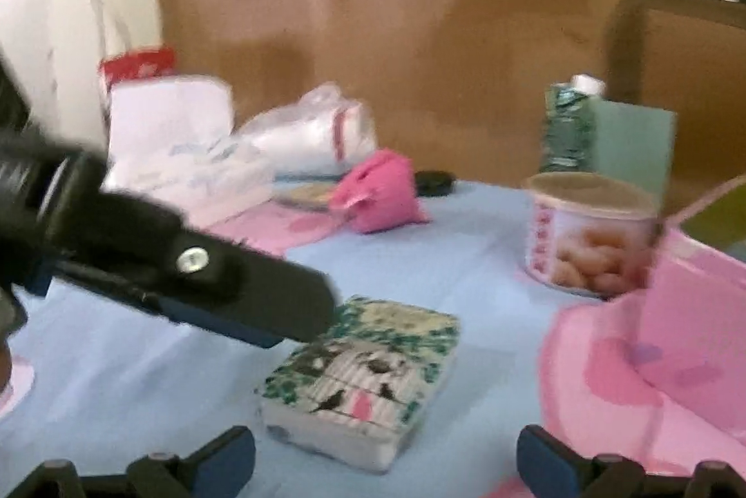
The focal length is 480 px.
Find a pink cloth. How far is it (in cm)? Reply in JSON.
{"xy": [375, 193], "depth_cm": 33.1}
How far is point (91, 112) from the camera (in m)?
0.70
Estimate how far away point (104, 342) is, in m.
0.24
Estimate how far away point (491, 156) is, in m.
0.52
